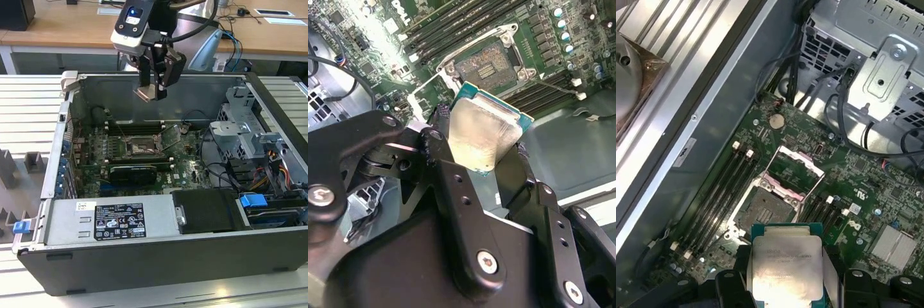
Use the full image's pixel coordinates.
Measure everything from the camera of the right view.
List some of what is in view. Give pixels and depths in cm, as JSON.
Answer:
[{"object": "cpu cover", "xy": [795, 168], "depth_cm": 33.2}]

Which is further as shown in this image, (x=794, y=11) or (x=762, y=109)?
(x=762, y=109)

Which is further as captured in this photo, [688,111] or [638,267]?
[638,267]

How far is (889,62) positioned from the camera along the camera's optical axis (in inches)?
10.12

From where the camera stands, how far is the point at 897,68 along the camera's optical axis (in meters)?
0.256

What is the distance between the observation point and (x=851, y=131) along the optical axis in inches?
13.75

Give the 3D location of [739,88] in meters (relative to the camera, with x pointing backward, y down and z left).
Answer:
(-0.251, -0.064, 0.030)

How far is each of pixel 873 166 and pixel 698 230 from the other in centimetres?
24.1

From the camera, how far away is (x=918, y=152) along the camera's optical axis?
30.9 cm

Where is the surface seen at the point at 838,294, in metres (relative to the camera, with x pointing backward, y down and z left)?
(-0.110, 0.061, -0.030)

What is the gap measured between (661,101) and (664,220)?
176mm

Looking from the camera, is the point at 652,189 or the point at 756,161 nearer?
the point at 652,189

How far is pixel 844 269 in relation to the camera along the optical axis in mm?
119

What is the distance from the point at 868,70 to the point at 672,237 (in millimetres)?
305

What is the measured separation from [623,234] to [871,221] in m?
0.276

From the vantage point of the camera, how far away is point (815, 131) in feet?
1.103

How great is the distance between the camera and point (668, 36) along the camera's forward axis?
381 millimetres

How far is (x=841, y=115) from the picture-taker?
28.0cm
